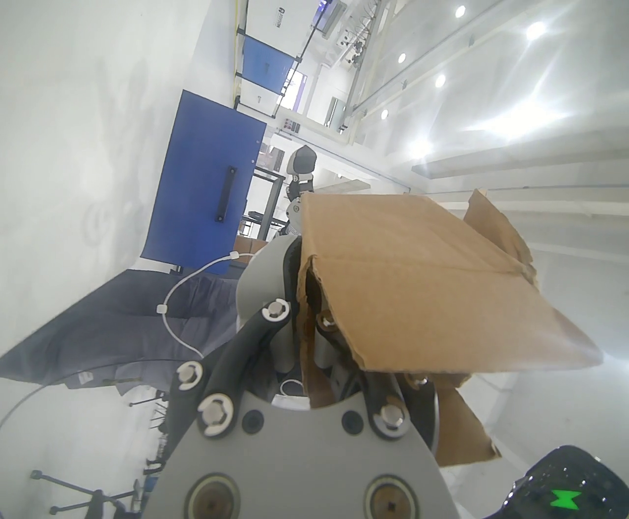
> Find the depth of the point at column 475, row 478.
3.98m.
> Find the depth of the point at column 496, row 353.
0.07m.
> Find the depth of the point at column 337, row 49.
5.65m.
